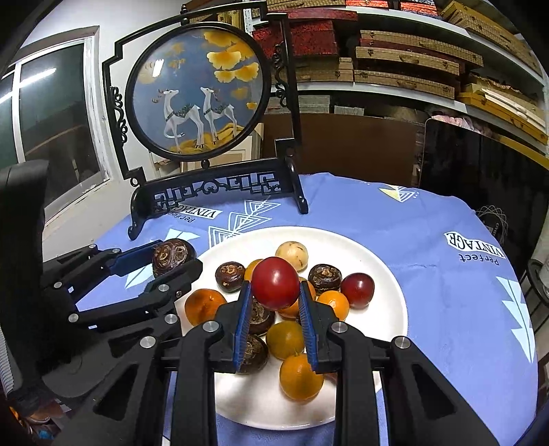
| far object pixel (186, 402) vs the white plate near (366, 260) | The white plate near (366, 260) |
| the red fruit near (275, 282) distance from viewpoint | 0.108 metres |
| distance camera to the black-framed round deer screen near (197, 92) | 0.319 metres |
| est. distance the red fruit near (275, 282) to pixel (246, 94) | 0.372 metres |
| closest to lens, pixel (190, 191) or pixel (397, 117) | Pixel (190, 191) |
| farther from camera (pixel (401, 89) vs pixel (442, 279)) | Pixel (401, 89) |
